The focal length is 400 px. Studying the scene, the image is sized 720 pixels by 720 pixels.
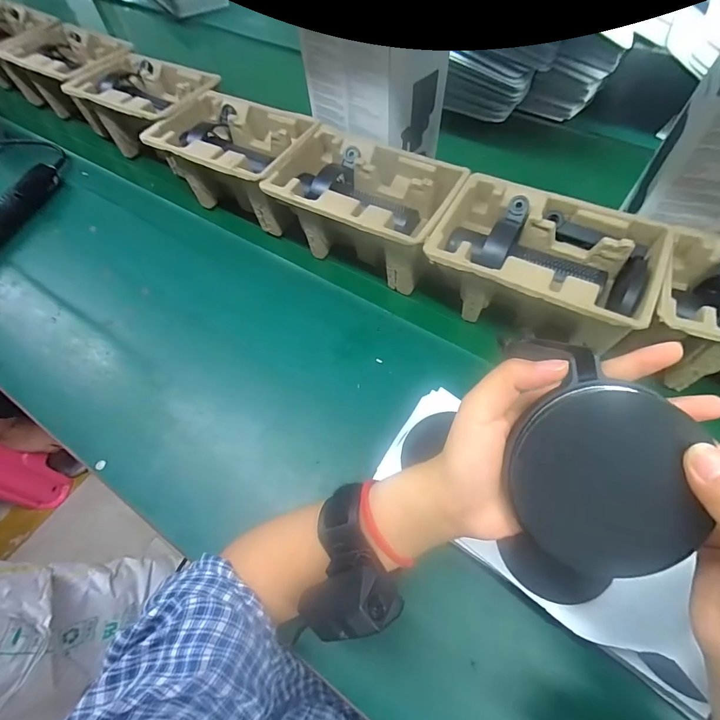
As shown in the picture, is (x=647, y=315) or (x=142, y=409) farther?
(x=142, y=409)

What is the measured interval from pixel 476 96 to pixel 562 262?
0.396m

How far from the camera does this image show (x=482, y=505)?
0.737 ft

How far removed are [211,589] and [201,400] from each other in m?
0.230

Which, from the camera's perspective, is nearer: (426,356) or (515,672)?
(515,672)

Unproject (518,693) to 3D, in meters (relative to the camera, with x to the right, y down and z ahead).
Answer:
(0.131, 0.275, 0.331)

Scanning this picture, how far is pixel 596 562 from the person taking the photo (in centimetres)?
21.4

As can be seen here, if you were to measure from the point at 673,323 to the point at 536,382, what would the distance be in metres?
0.264

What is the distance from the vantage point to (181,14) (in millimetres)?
1024

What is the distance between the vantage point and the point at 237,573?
11.47 inches

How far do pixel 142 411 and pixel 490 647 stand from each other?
0.428m

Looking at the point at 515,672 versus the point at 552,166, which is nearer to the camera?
the point at 515,672

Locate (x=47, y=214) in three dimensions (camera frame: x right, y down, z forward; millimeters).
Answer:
(-509, -237, 653)

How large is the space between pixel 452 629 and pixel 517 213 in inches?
16.93

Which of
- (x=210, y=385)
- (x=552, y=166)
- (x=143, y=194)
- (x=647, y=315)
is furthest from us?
(x=552, y=166)

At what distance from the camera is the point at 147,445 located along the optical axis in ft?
1.454

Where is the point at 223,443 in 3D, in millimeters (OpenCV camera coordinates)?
(-150, 91, 440)

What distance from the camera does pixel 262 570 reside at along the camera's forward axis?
0.952 feet

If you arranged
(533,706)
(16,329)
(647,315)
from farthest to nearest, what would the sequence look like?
(16,329)
(647,315)
(533,706)

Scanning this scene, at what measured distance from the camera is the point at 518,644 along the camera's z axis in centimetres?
34.5

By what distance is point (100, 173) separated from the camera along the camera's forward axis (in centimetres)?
69.4

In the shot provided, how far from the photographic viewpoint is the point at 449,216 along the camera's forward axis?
1.494 ft

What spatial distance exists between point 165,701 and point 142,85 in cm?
82.4
